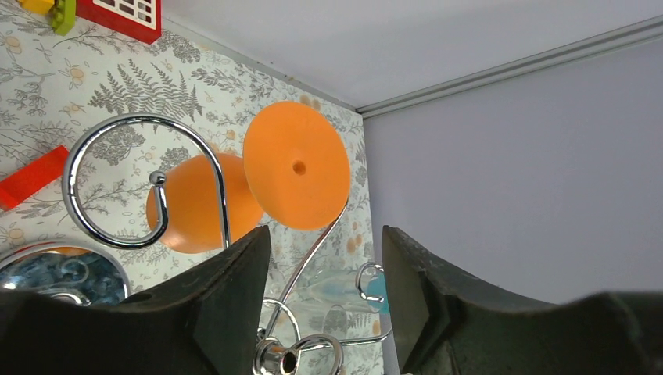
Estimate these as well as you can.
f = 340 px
- what's the forward distance to the small red block from the fingertips along the gripper's pointing direction
Roughly is fine.
- 0.16 m
- Is the small red block sitting left or right of the fingertips?
- left
